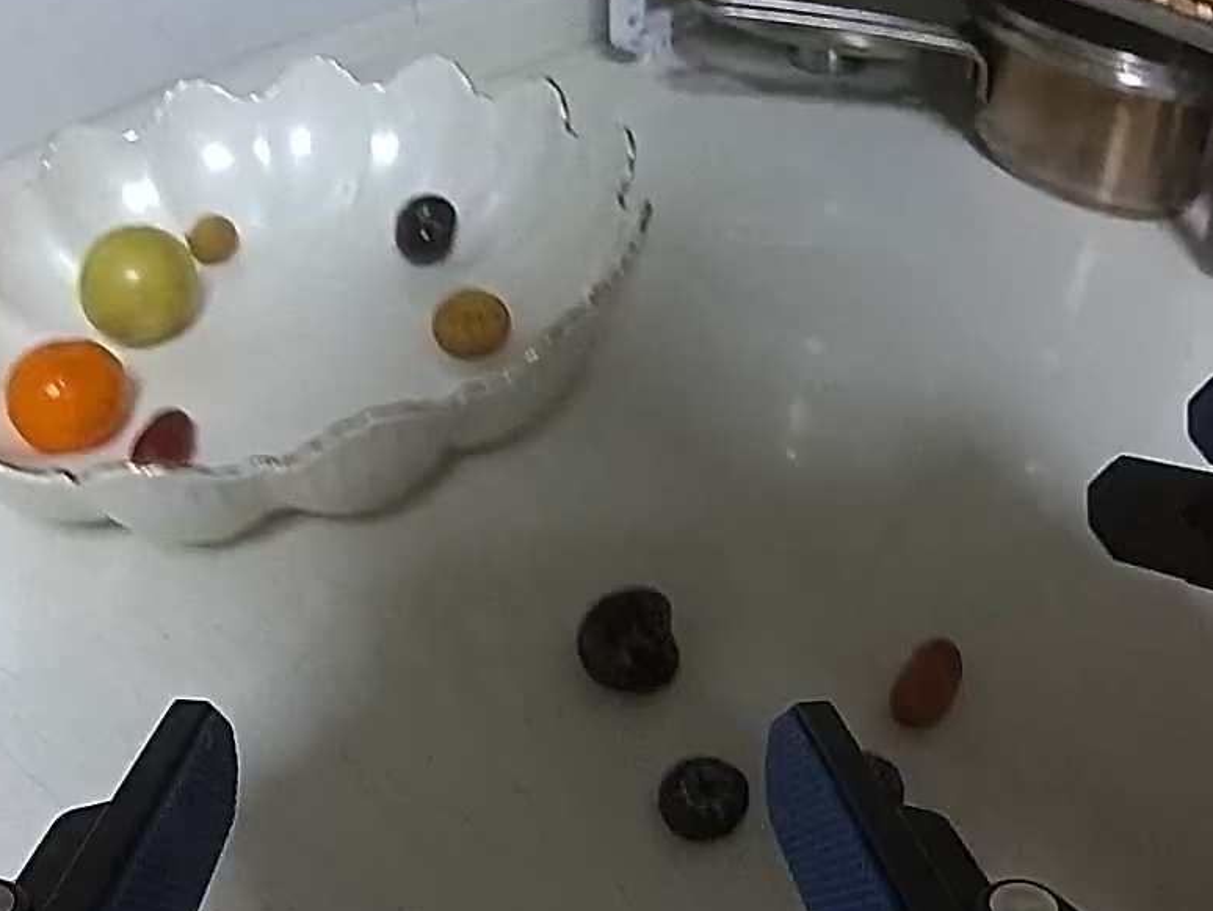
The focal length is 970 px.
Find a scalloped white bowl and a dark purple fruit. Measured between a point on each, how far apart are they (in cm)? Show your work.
Scalloped white bowl: pixel (315, 381), depth ≈ 35.1 cm
Dark purple fruit: pixel (629, 643), depth ≈ 24.6 cm
Offset across the image ≈ 12.7 cm
Depth offset = 35.1 − 24.6 = 10.5 cm
Total distance = √(offset across the image² + depth offset²) = √(12.7² + 10.5²) = 16.5 cm
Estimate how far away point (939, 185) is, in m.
0.458
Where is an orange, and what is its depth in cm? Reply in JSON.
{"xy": [71, 395], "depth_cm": 30.8}
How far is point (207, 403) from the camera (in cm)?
34.6
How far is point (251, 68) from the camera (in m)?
0.474
